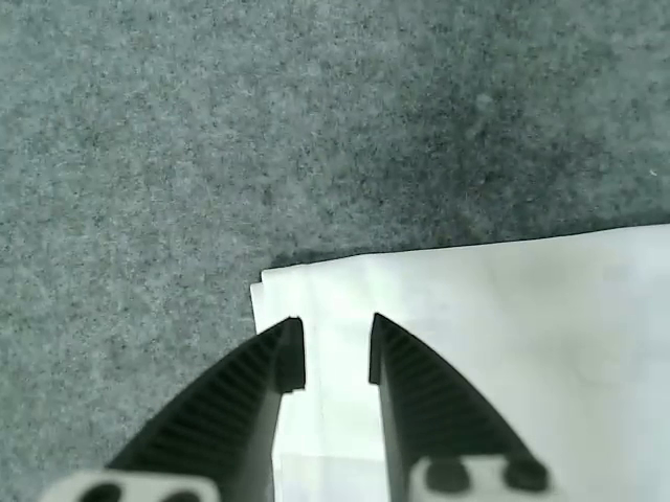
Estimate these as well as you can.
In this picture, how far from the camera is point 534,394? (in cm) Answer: 20.4 centimeters.
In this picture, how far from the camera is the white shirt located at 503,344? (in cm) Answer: 20.4 centimeters.
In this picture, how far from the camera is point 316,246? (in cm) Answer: 20.9 centimeters.
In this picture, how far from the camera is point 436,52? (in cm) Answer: 20.3 centimeters.
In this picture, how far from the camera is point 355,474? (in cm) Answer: 21.0 centimeters.
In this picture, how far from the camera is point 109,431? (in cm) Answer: 21.8 centimeters.
